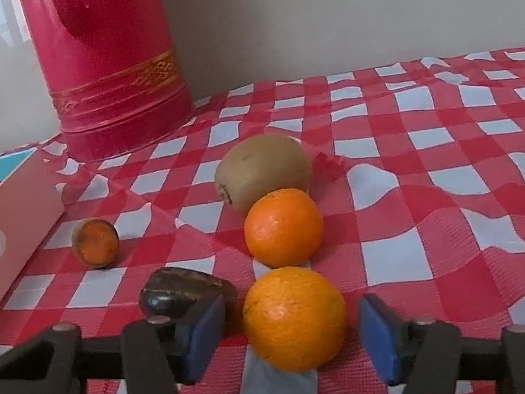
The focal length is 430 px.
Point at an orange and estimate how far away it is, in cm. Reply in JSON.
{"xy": [294, 315], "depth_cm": 14.2}
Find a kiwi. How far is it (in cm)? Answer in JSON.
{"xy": [265, 164], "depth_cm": 23.6}
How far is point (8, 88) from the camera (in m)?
0.517
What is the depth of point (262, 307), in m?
0.146
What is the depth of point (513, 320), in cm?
15.0
